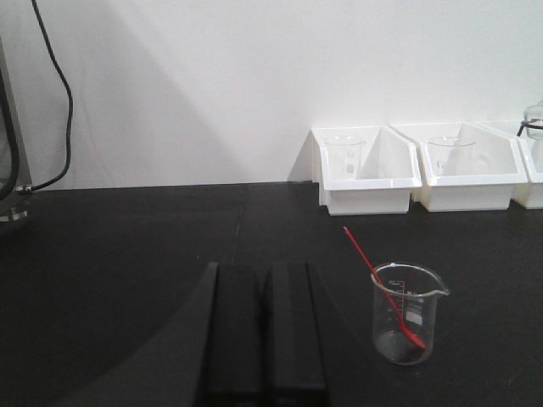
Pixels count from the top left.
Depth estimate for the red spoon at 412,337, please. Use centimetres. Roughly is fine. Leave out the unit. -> 36
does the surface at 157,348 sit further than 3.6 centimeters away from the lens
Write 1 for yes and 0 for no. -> 1
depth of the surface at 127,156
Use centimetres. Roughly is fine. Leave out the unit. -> 89
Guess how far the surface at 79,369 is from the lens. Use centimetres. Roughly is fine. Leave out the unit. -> 38
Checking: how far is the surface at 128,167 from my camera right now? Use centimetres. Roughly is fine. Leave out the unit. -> 89
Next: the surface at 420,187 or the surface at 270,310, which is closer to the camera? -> surface at 270,310
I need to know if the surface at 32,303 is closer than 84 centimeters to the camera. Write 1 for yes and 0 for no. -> 1
